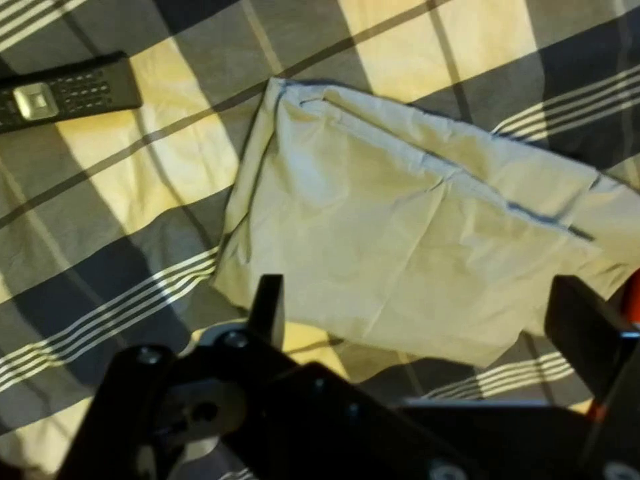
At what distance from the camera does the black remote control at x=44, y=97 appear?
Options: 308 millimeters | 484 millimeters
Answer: 484 millimeters
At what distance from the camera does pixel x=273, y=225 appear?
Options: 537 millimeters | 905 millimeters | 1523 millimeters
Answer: 537 millimeters
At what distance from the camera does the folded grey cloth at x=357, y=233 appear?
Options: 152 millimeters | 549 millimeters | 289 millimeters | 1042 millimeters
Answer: 549 millimeters
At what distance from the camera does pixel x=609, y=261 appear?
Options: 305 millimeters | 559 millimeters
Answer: 559 millimeters
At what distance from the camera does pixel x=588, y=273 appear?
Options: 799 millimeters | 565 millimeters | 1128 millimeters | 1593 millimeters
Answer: 565 millimeters
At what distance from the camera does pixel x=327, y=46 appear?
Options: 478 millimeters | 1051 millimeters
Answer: 478 millimeters
